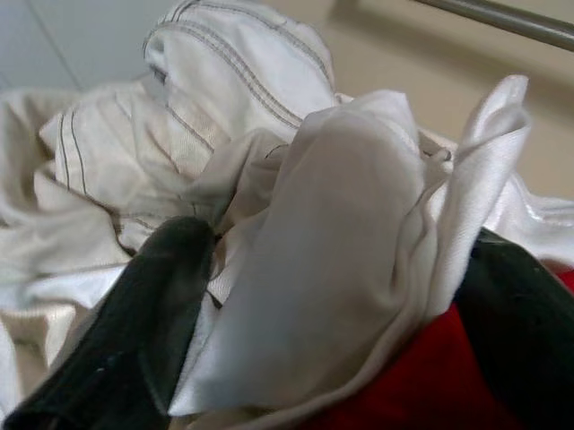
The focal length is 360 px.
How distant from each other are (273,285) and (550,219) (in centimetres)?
8.8

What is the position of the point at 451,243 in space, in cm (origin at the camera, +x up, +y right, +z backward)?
(-0.7, 3.3, -7.3)

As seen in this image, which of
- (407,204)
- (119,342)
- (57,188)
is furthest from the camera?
(57,188)

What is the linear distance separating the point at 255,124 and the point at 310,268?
2.52 inches

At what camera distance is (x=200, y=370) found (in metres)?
0.072

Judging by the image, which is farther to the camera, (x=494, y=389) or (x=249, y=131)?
(x=249, y=131)

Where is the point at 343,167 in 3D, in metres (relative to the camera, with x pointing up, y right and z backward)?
(0.010, 0.013, -0.083)

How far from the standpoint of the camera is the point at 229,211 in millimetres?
107

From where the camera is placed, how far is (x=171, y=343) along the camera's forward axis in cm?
6.9

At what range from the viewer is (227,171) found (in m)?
0.116

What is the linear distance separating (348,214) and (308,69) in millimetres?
78

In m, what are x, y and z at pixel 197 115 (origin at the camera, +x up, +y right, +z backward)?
(0.033, -0.030, -0.124)

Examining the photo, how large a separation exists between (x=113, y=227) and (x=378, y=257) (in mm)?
81

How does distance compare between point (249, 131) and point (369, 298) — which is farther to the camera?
point (249, 131)

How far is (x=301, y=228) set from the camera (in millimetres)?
80

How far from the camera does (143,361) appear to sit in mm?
60

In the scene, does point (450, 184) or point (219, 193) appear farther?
point (219, 193)

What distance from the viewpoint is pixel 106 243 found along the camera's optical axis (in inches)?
4.25

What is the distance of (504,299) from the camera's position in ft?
0.226

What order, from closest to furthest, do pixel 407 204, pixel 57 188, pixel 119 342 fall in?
pixel 119 342
pixel 407 204
pixel 57 188

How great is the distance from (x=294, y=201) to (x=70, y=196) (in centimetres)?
7.6

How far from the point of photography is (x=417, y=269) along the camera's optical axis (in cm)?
7.4
